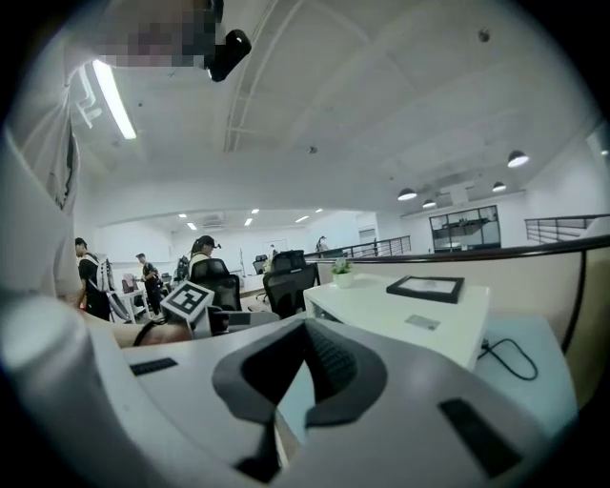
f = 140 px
| depth order the surface at (397, 143) vs the surface at (323, 125) - farther | The surface at (397, 143). |
| the surface at (279, 173) observed depth | 2.99 m. |
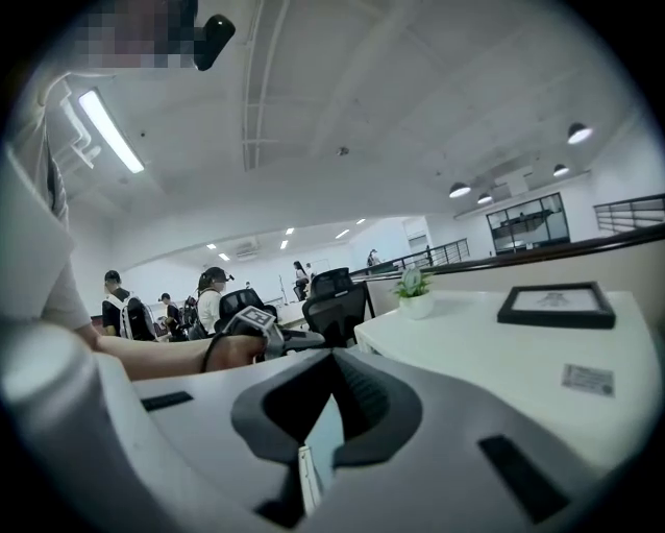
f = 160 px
| depth order the surface at (412, 343) vs the surface at (239, 187) - farther | The surface at (239, 187). |
| the surface at (285, 338) observed depth | 0.28 m. |
